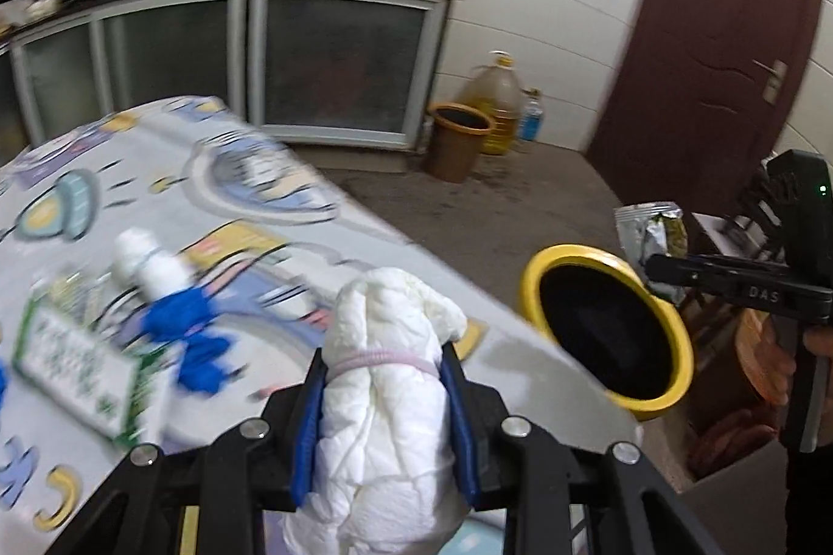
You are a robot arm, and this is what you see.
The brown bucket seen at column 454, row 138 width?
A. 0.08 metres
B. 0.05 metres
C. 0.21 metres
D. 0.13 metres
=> C
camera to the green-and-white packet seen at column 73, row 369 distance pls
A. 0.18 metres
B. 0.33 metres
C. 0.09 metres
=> A
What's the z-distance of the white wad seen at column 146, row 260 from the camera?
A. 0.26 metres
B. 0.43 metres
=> A
